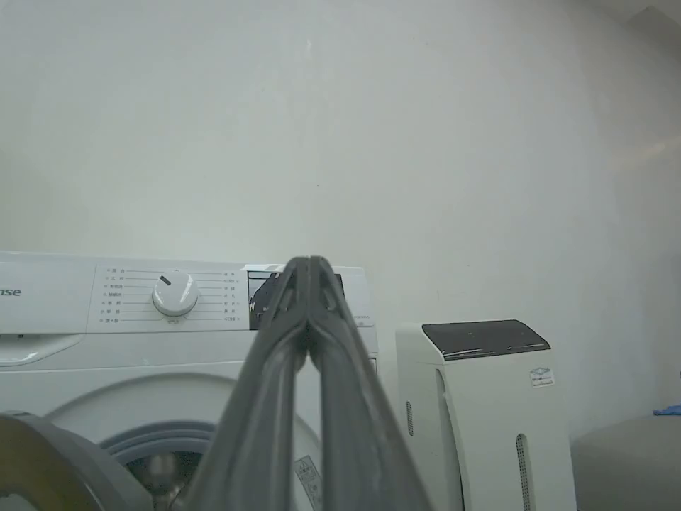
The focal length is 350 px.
### depth from camera for point column 116, row 419
0.391 m

### depth from camera for point column 173, row 60
0.897 m

### depth from camera for point column 180, row 108
0.885 m

### depth from camera for point column 197, row 317
0.454 m

### depth from camera for point column 527, row 451
0.818 m

### depth from camera for point column 179, row 367
0.419 m

